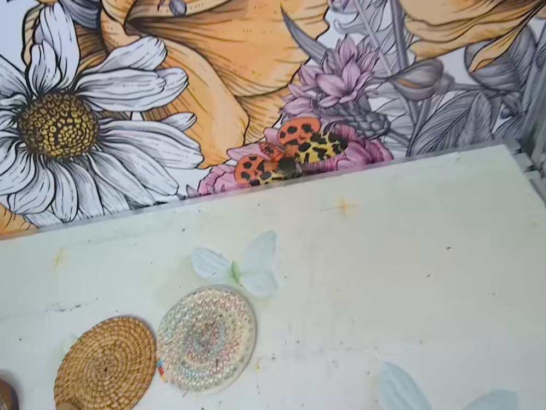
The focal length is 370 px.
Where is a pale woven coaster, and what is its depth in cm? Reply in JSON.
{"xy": [209, 325], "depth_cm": 38.0}
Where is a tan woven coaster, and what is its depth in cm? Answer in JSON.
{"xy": [106, 370], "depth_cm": 37.3}
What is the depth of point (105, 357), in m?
0.38
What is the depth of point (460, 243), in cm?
38.0
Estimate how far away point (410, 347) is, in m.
0.33
